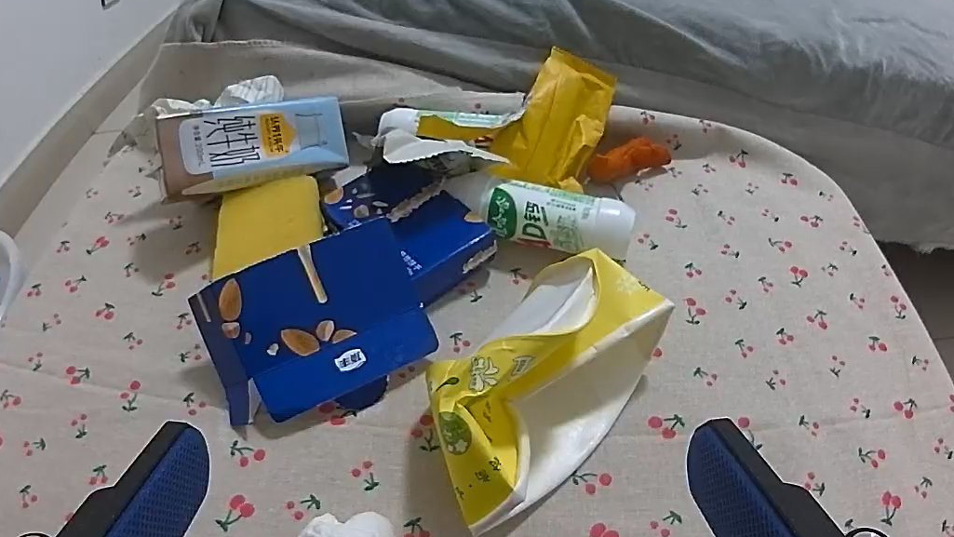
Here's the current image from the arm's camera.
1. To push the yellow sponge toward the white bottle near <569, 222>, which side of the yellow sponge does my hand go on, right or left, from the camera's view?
left
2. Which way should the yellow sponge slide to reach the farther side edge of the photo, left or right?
right
